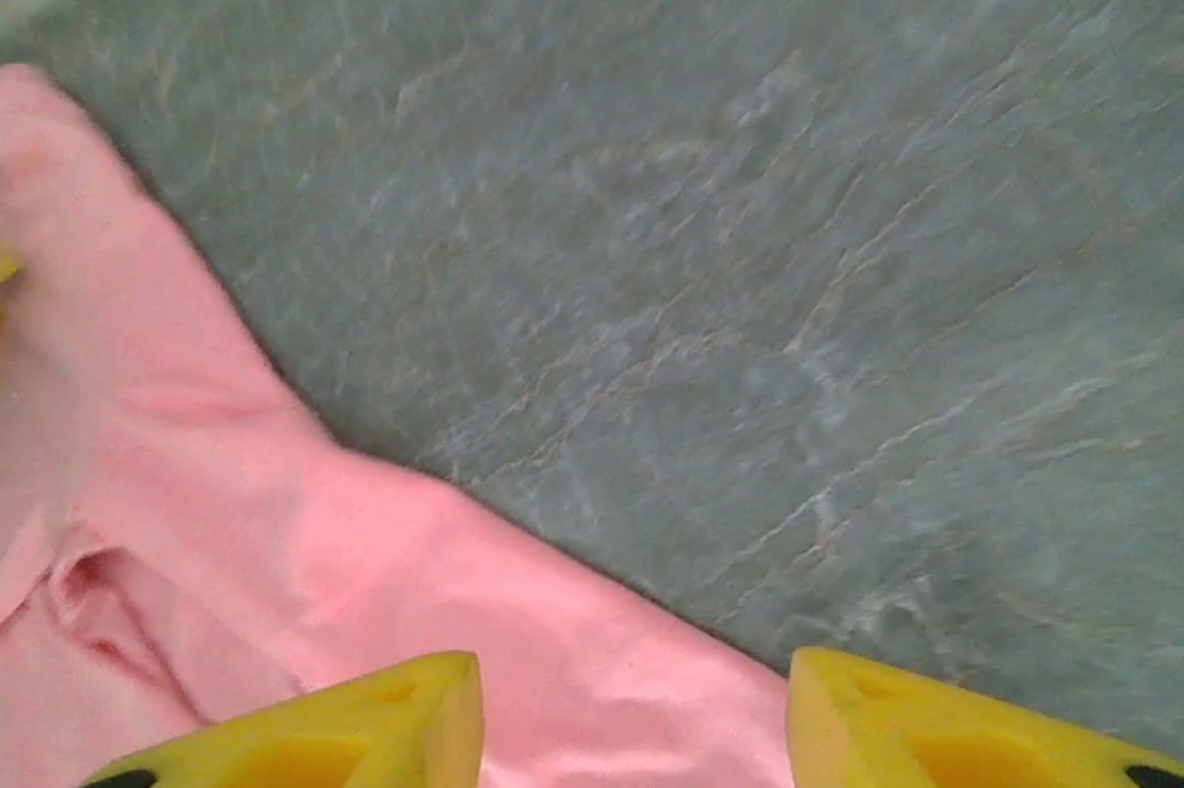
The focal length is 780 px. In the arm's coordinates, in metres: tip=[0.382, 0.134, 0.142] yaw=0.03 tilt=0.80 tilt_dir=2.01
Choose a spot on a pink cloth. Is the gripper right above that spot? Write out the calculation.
Pink cloth: pixel (198, 563)
Going straight down, the gripper lands at: (809, 641)
Gap right in the image ~ -0.211 m
Gap up in the image ~ 0.022 m
Image right, in the arm's axes = (cos(yaw), sin(yaw)) = (cos(0.03), sin(0.03)) = (1.000, 0.030)
Image up, in the arm's axes = (-sin(yaw), cos(yaw)) = (-0.030, 1.000)
Move = gap right * image right + gap up * image up = -0.211 * (1.000, 0.030) + 0.022 * (-0.030, 1.000) = (-0.212, 0.016) m
Target = tip + move = (0.382, 0.134) + (-0.212, 0.016) = (0.170, 0.150) m
Distance to move = sqrt((-0.212)**2 + 0.016**2) = 0.213 m
Lined up (within 0.02 m)? 0.213 >= 0.02, so no
